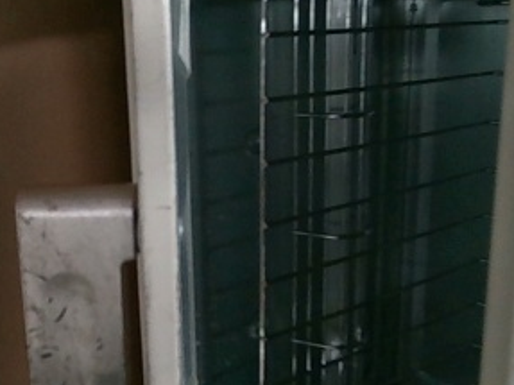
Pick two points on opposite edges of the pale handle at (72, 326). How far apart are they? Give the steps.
Actual size ≈ 2.2 cm
Edge pixels: (25, 326), (124, 326)
Size in pixels = 124 − 25 = 99 px
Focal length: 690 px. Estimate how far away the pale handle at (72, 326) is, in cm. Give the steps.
Depth = focal length × actual size ÷ size in pixels = 690 × 2.2 ÷ 99 = 15.3 cm
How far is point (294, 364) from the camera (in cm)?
38.2
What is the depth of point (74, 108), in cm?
31.3
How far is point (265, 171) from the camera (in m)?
0.342
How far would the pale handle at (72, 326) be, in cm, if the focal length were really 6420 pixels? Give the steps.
Depth = focal length × actual size ÷ size in pixels = 6420 × 2.2 ÷ 99 = 142.7 cm
